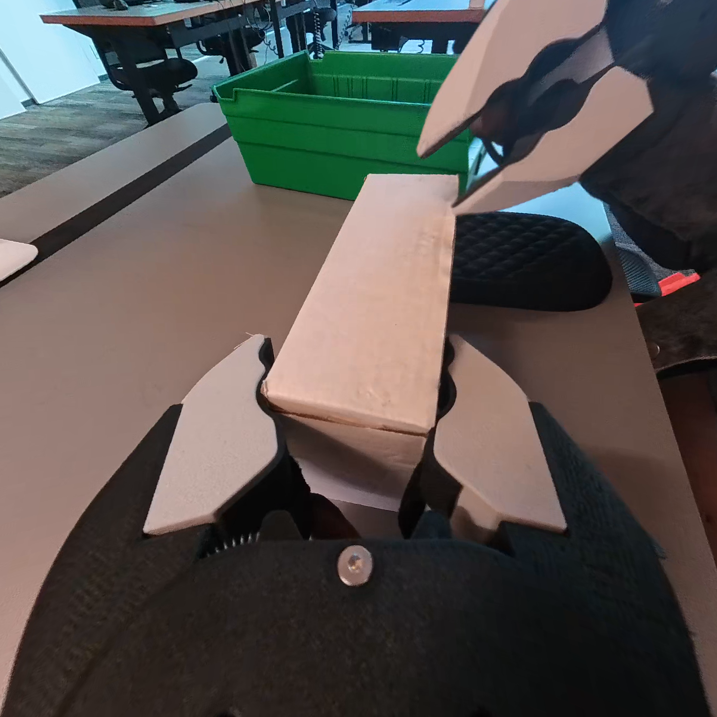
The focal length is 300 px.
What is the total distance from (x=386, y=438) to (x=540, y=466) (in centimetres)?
3.9

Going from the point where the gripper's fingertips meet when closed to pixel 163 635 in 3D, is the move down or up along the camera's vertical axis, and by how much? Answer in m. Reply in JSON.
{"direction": "down", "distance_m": 0.049}

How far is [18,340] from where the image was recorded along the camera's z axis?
0.250m

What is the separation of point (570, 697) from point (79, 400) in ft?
0.931

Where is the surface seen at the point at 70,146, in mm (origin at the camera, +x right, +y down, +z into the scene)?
(-2430, -1790, 2541)

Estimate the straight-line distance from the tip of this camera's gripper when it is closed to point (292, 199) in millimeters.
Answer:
319

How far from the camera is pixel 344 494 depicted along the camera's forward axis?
5.78 inches

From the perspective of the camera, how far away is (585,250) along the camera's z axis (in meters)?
0.265

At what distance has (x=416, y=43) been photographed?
2.129m

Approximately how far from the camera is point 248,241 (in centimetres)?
32.8

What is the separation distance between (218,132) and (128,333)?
1.611 ft

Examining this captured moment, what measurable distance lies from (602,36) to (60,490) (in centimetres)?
35.9

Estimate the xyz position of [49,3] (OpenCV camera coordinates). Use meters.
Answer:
(-3.320, -3.809, 3.232)

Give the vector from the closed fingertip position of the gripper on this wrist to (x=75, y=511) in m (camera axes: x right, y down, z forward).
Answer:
(-0.158, 0.095, 0.025)

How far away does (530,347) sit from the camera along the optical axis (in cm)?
22.7

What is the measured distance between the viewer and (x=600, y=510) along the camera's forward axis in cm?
6.1

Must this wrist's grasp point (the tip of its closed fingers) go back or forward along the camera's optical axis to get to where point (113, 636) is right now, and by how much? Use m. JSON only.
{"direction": "back", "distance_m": 0.099}

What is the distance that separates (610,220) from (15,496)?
26.07 inches

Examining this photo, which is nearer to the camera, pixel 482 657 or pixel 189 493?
pixel 482 657

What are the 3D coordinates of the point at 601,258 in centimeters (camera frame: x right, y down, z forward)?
(20.9, -8.6, 25.9)

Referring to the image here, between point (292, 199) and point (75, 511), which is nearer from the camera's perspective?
point (75, 511)

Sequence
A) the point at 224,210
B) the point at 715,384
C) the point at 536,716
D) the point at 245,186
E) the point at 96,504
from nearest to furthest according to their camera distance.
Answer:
the point at 536,716 → the point at 96,504 → the point at 715,384 → the point at 224,210 → the point at 245,186

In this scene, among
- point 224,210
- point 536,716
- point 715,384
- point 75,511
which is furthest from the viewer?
point 224,210

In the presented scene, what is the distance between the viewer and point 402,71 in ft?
1.356

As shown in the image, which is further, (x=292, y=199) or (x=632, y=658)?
(x=292, y=199)

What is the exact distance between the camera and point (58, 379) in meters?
0.224

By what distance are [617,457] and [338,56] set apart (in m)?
0.578
